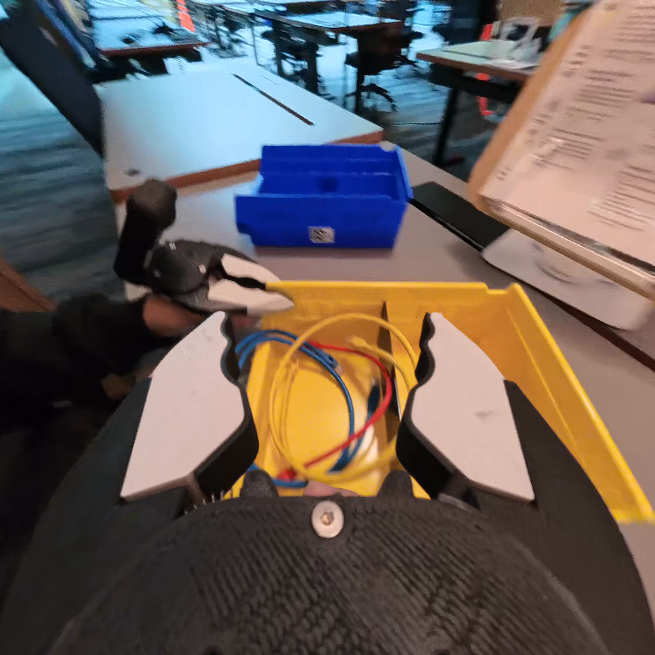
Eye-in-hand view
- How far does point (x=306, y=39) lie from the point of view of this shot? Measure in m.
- 2.793 m
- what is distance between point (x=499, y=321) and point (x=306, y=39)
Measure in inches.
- 151.9 in
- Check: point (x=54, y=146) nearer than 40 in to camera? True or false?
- false
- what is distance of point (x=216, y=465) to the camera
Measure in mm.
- 64 mm
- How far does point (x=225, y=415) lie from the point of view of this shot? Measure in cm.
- 7.4 cm
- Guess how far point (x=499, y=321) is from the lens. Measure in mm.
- 309 mm
